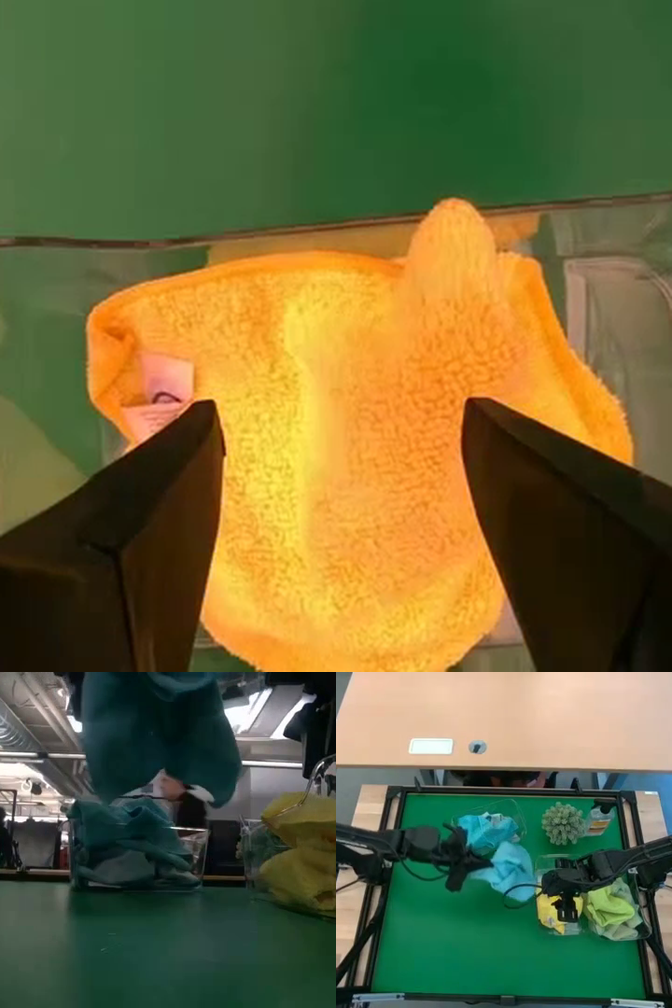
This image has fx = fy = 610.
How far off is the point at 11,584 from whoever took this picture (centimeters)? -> 3.9 cm, roughly.
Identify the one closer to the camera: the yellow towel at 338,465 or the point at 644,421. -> Should be the yellow towel at 338,465.
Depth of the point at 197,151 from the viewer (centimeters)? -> The depth is 24.3 cm.
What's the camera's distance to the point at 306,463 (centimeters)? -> Approximately 16.7 cm.
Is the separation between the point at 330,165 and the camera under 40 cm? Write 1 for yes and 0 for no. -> 1
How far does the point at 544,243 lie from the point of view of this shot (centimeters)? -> Approximately 24.3 cm.
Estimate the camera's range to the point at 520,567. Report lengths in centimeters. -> It's about 8.8 cm away.
